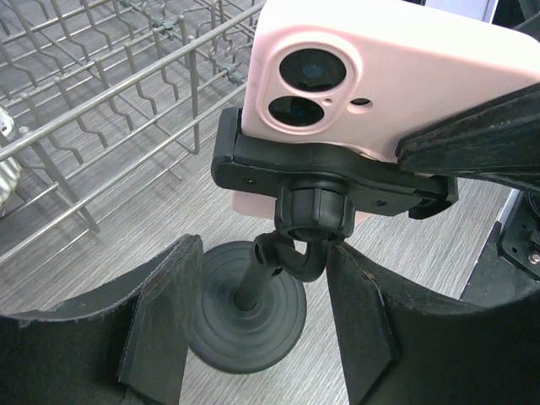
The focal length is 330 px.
**Question:** Is the point at (260, 179) less than 20cm from the camera? (Y/N)
**Answer:** Y

**Question:** Is the point at (270, 257) less than 9cm from the camera? (Y/N)
**Answer:** N

**Question:** Is the point at (353, 59) less than 20cm from the camera? (Y/N)
**Answer:** Y

**Question:** Is the point at (455, 20) less than 3cm from the camera? (Y/N)
**Answer:** N

**Question:** Is the point at (460, 104) less than 20cm from the camera? (Y/N)
**Answer:** Y

